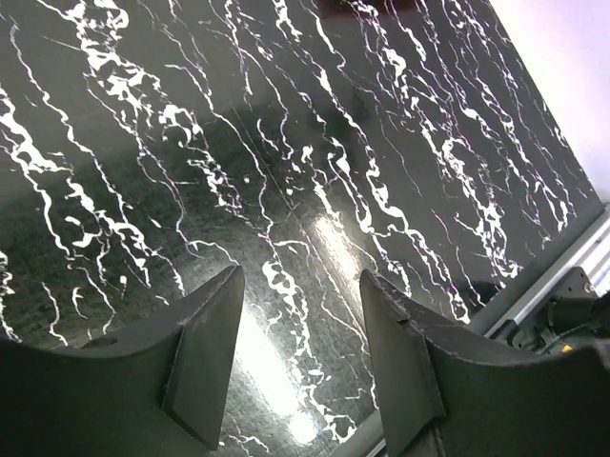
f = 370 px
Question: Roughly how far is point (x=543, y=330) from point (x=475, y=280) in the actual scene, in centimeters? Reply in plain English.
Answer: Taking depth into account, point (x=543, y=330) and point (x=475, y=280) are 12.9 centimeters apart.

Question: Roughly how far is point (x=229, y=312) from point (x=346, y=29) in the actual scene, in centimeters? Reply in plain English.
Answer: Taking depth into account, point (x=229, y=312) and point (x=346, y=29) are 47.4 centimeters apart.

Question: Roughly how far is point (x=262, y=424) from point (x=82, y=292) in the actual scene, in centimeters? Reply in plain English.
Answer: Taking depth into account, point (x=262, y=424) and point (x=82, y=292) are 20.6 centimeters apart.

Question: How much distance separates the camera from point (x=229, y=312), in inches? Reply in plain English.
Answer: Point (x=229, y=312) sits 5.0 inches from the camera.

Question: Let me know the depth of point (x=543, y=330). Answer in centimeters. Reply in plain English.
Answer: The z-distance from the camera to point (x=543, y=330) is 51.1 centimeters.

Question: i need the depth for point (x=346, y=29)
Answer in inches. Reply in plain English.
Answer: Point (x=346, y=29) has a depth from the camera of 19.2 inches.

